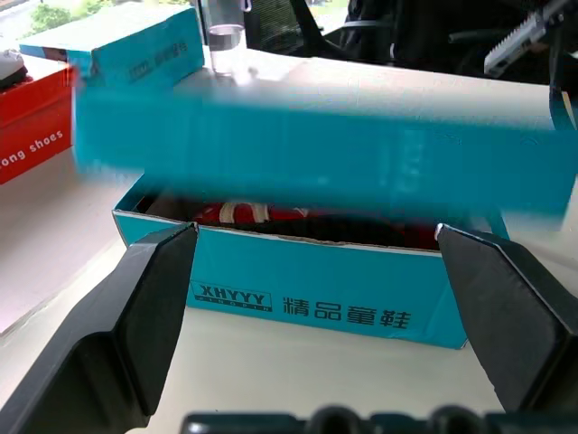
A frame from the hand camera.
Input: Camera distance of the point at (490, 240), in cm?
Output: 8.0 centimetres
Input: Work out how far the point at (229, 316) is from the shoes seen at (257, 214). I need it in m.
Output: 0.066 metres
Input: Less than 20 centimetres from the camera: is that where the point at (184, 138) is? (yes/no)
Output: yes
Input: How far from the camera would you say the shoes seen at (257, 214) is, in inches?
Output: 8.8 inches
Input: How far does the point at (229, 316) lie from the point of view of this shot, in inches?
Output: 8.7 inches
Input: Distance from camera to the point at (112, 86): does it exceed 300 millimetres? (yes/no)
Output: yes
